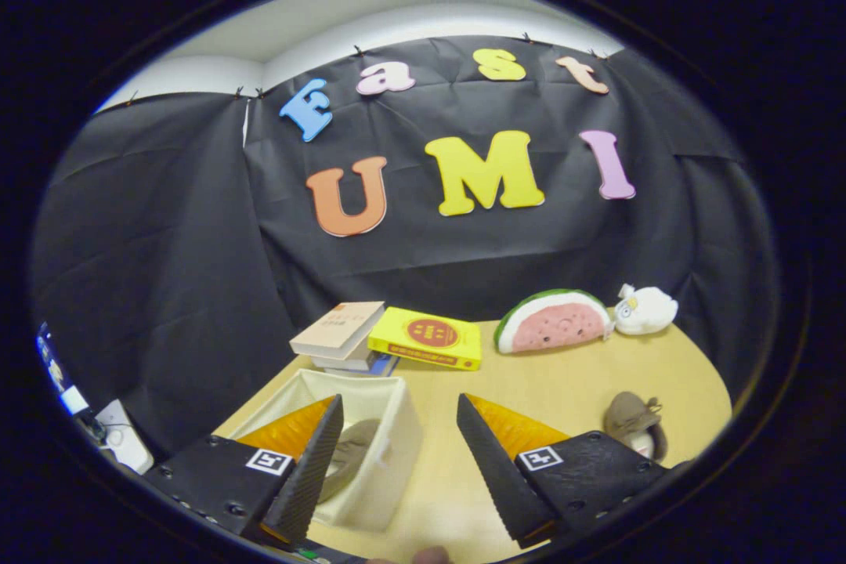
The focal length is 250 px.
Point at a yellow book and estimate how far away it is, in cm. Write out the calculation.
Location: (428, 337)
Endpoints: (373, 327), (481, 349)
Span in pixels = √((481 - 373)² + (349 - 327)²) = 110 px
True span ≈ 25.7 cm
Distance from the camera = focal length · true span / span in pixels = 250 · 25.7 / 110 = 58.4 cm
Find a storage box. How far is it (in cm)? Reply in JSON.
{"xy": [399, 439], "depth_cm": 25.0}
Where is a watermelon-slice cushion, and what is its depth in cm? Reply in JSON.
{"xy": [554, 321], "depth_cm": 49.4}
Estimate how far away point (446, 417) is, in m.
0.398
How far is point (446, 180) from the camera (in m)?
0.728
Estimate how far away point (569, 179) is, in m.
0.612
